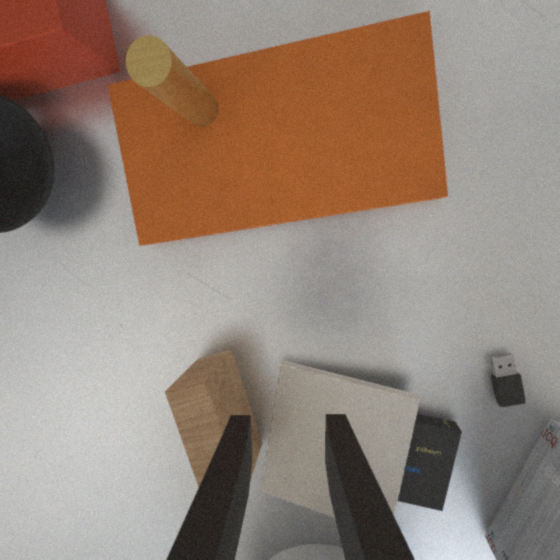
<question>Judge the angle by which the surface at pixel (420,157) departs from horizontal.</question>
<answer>Approx. 0°</answer>
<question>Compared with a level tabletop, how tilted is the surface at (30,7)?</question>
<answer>Approx. 0°</answer>
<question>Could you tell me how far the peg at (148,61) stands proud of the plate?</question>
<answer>Approx. 67 mm</answer>
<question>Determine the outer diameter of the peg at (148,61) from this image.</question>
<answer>Approx. 20 mm</answer>
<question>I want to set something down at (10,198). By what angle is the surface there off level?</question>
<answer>Approx. 41°</answer>
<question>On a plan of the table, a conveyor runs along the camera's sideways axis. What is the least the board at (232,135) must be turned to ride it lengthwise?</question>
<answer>Approx. 9°</answer>
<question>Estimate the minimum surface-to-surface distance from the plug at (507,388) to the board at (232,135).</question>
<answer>Approx. 100 mm</answer>
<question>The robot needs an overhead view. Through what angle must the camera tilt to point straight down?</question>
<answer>Approx. 11°</answer>
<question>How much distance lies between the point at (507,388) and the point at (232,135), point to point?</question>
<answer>Approx. 220 mm</answer>
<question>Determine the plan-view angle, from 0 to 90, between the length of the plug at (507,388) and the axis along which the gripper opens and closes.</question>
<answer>Approx. 76°</answer>
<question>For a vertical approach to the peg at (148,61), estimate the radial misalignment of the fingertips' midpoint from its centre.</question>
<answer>Approx. 152 mm</answer>
